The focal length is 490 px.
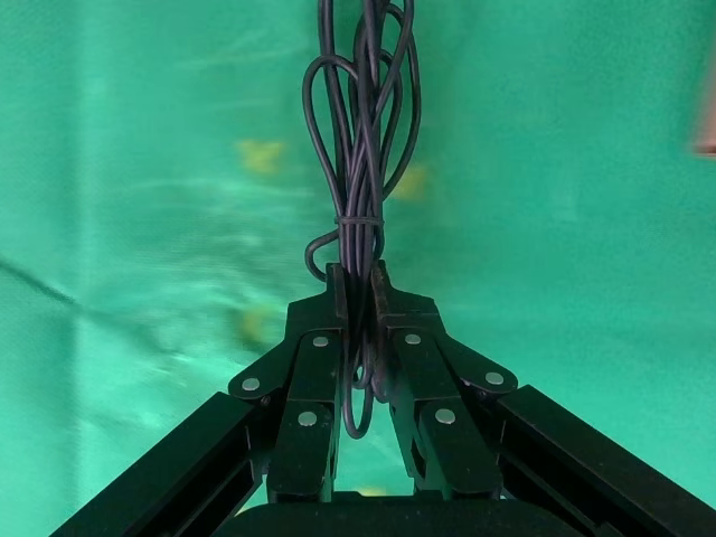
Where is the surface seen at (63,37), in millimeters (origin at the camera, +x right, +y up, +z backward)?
(-97, 76, -153)

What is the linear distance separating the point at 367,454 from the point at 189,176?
146 mm

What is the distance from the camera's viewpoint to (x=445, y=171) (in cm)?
20.1

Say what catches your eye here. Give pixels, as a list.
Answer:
- thin black looped cord [364, 134]

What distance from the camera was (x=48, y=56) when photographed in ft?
0.50

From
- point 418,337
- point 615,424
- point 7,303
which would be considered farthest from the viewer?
point 615,424

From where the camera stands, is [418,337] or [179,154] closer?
[418,337]

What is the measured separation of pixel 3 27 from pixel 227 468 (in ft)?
0.51

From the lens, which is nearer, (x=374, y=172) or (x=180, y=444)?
(x=180, y=444)

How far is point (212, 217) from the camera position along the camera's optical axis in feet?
0.59

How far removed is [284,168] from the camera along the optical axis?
0.597 feet

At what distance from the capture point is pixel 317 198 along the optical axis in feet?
0.61

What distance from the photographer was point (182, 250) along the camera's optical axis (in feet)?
0.59

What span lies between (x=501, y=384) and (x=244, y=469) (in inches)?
2.17

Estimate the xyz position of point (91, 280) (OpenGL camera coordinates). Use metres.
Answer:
(-0.099, -0.004, -0.174)

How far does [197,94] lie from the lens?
16.9 centimetres

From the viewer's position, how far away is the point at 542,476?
9.4 centimetres

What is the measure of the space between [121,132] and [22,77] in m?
0.03
